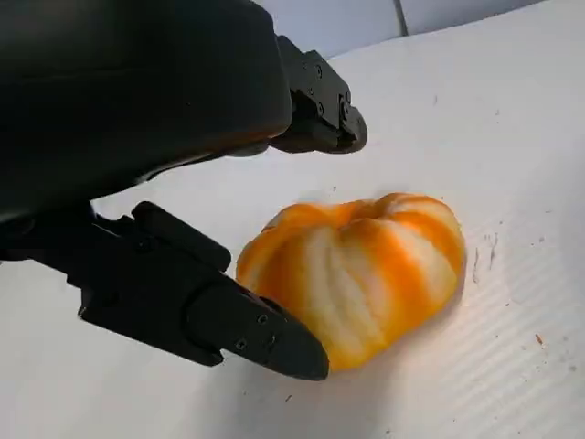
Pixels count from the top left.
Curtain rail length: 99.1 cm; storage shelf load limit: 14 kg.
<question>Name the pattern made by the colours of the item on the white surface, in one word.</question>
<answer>Stripes</answer>
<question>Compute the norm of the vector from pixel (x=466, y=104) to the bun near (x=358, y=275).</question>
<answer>About 19.7 cm</answer>
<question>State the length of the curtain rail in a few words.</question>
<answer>99.1 cm</answer>
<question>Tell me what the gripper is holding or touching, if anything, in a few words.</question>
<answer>An orange and white bun-like object</answer>
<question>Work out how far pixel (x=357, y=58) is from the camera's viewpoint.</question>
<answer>About 42.0 cm</answer>
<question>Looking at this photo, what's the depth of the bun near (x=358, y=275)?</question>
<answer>About 14.2 cm</answer>
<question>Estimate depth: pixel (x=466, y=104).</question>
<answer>About 27.0 cm</answer>
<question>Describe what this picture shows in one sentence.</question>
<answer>A black robotic gripper has its fingers around a puffy, bun-like object with orange and white stripes on a white surface.</answer>
